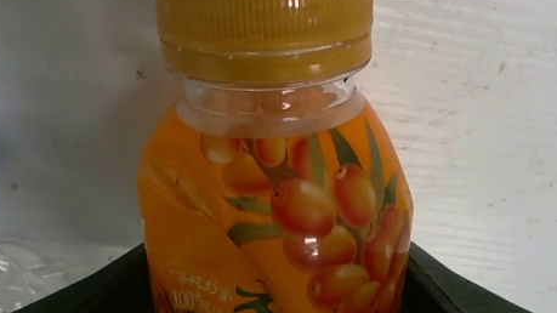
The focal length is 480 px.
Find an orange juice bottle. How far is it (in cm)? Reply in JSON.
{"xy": [274, 198], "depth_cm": 8.5}
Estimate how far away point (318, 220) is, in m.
0.09
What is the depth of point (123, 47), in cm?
11.6
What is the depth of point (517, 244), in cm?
17.2
